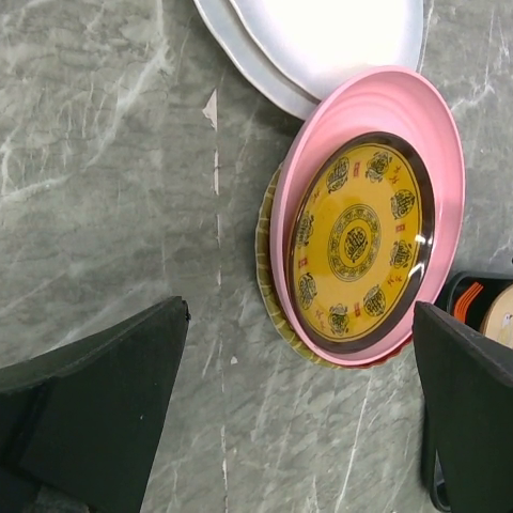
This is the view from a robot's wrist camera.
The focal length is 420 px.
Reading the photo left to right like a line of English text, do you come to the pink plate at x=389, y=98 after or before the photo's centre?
after

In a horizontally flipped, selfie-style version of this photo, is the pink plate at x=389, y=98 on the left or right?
left

